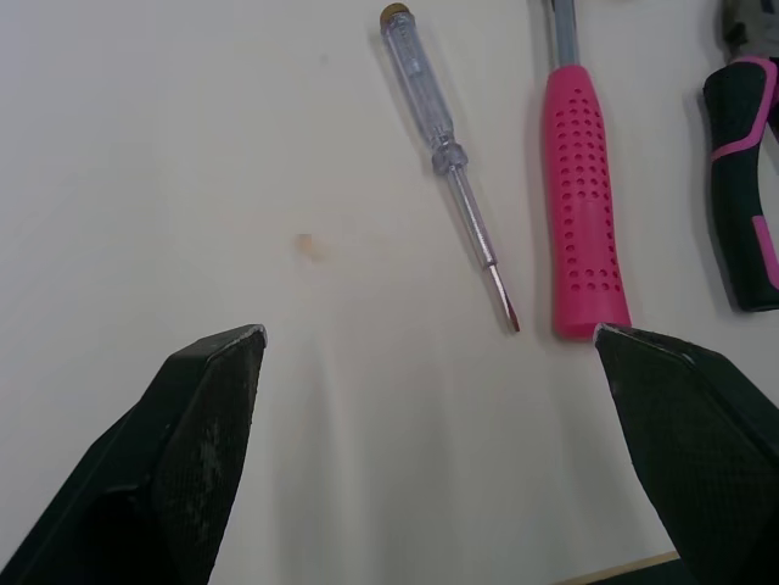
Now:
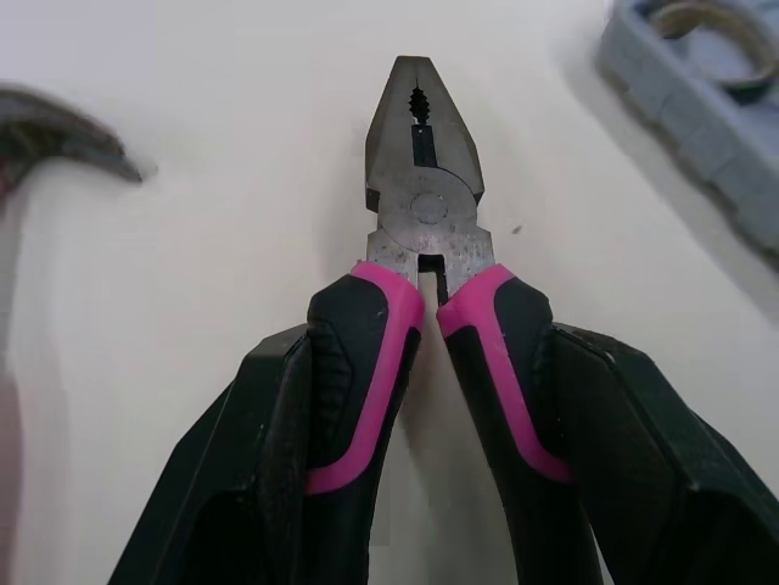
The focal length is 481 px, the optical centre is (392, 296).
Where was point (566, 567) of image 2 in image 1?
on the gripper
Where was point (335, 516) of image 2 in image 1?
moved
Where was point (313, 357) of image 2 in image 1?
on the gripper
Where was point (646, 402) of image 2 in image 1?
on the gripper
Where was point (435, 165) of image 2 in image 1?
moved
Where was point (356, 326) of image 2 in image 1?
moved
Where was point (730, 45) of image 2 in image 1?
out of view
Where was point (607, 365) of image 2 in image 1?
on the gripper
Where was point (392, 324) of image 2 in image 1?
moved
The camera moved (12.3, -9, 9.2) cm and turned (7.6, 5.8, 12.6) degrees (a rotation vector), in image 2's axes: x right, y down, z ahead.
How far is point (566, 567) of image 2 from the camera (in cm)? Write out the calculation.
Same point in image 1: it moves with the camera, so can't triangulate
Depth ~ 7.3 cm
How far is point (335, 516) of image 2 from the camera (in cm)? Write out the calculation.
Same point in image 1: it moved, so can't triangulate
Depth ~ 7.3 cm
